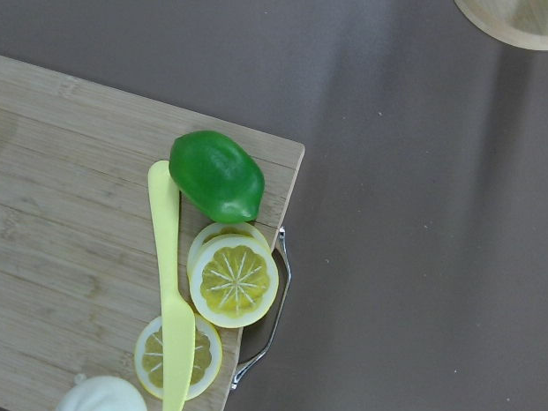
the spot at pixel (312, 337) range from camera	291 millimetres
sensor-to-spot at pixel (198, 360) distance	271 millimetres
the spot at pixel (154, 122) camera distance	303 millimetres
